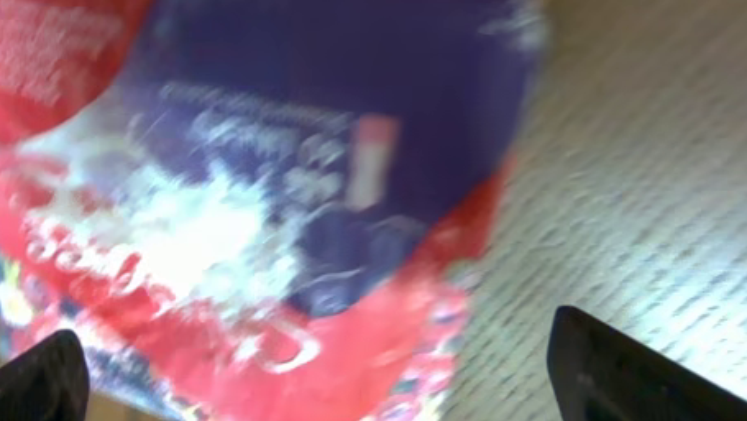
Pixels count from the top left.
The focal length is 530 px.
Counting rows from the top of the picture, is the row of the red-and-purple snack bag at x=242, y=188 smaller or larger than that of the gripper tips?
The row number is smaller for the red-and-purple snack bag at x=242, y=188.
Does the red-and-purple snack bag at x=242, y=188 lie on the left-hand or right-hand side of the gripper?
Left, I think.
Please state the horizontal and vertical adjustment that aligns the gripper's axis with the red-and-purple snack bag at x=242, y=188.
Go 1.2 cm to the left and 2.3 cm up.
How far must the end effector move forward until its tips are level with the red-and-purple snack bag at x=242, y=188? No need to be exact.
About 1 inch, forward only.
